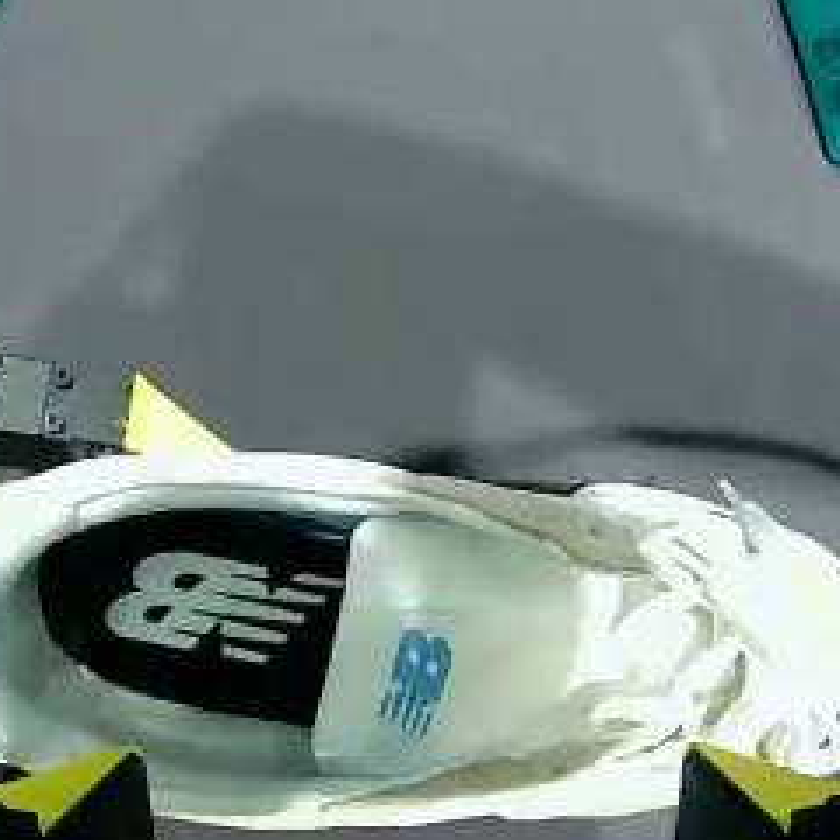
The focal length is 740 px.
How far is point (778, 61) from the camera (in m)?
0.32
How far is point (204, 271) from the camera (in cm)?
23.4
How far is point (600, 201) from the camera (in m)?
0.28
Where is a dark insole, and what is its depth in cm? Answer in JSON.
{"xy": [194, 607], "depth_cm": 18.5}
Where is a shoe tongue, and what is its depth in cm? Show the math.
Pixel: (474, 631)
Endpoints: (443, 769), (493, 533)
Size in the image = sqrt((493 - 443)^2 + (769 - 533)^2) = 241 px
Physical size: about 5.4 cm
Distance = focal length * physical size / size in the image = 740 * 5.4 / 241 = 16.6 cm
